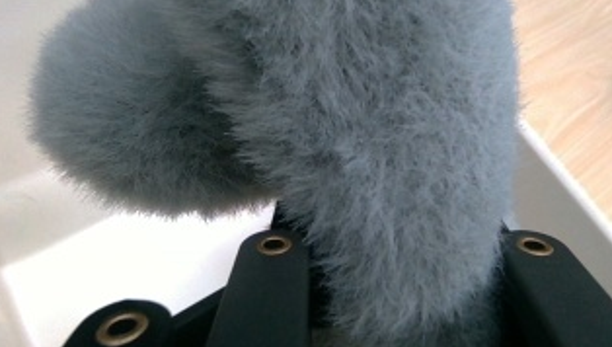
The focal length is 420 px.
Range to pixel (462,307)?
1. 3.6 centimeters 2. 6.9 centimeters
2.
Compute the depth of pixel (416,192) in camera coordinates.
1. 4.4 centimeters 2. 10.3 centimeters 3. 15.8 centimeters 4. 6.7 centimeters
4.
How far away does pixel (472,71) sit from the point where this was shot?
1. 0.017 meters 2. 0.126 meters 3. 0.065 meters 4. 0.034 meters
3.
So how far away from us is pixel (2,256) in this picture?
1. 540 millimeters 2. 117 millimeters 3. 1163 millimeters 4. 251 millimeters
4.
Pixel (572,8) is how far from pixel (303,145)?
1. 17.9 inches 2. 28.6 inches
1.
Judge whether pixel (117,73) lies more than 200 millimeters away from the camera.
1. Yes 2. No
2.
